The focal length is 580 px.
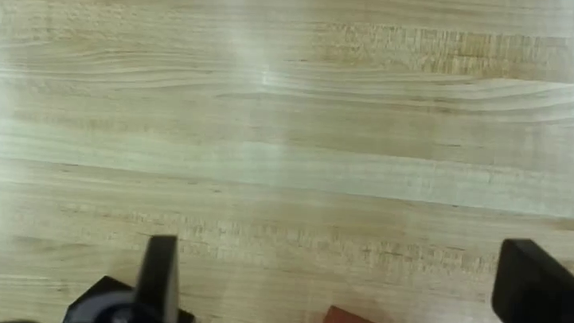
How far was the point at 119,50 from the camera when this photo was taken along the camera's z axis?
37.2 cm

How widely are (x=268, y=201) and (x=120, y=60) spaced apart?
13.2 cm

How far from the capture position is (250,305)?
37.9 centimetres

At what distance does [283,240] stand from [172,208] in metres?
0.075

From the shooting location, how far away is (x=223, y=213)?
376 millimetres

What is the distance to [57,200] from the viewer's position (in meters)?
0.379

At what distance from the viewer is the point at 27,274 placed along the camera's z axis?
38.2 centimetres

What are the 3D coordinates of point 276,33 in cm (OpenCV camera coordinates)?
(-0.7, -8.0, 36.9)

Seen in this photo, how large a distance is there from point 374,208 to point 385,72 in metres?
0.084

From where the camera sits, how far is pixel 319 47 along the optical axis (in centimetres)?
36.9

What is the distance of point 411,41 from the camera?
36.7 cm

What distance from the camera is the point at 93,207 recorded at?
37.8 cm

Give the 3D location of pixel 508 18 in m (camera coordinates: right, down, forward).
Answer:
(0.129, -0.084, 0.365)

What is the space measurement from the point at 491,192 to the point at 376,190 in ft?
0.227

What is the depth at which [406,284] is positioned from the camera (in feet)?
1.233

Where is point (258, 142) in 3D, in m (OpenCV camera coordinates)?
(-0.019, -0.012, 0.373)

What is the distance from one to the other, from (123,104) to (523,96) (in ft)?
0.809

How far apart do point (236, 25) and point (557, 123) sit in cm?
20.3
